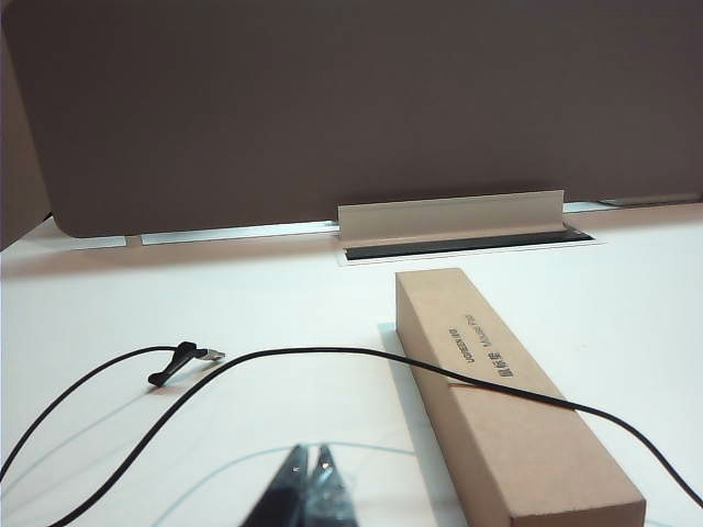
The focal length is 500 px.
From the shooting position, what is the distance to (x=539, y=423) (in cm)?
28.0

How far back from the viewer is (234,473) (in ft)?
1.118

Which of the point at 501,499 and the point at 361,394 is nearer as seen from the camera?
the point at 501,499

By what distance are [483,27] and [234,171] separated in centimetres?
42.3

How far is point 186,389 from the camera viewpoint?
43.3cm

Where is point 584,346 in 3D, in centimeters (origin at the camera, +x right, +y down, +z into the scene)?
(21.3, 7.8, 47.7)

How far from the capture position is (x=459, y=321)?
39.2 cm

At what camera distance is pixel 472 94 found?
762 mm

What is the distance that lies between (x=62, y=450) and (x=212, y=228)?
1.545 feet

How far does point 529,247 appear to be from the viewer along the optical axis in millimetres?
732

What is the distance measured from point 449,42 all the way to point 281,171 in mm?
312

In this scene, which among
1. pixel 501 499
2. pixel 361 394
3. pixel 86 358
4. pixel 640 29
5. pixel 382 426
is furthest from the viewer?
pixel 640 29

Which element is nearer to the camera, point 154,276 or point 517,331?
point 517,331

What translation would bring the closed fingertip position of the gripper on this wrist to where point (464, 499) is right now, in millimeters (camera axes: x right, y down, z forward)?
(72, 105, 210)

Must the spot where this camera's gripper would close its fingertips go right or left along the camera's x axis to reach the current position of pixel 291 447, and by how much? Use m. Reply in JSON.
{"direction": "left", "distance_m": 0.041}

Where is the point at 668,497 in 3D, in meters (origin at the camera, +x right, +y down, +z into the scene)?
(0.192, 0.145, 0.311)

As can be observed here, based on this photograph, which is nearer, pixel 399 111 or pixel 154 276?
pixel 154 276

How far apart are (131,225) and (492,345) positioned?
0.626m

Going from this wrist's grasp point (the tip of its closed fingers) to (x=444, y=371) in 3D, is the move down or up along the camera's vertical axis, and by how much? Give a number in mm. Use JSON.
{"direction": "down", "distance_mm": 32}

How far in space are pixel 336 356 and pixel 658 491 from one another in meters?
0.269

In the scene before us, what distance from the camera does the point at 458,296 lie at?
16.94 inches

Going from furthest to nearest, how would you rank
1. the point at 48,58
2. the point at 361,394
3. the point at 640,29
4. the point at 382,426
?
the point at 640,29, the point at 48,58, the point at 361,394, the point at 382,426

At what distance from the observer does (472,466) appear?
28.0cm

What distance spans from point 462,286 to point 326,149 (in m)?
0.397

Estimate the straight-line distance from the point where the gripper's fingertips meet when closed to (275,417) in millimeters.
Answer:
315

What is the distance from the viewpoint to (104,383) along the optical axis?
0.444m

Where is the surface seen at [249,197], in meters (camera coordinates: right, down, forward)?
(-0.174, -0.106, 0.780)
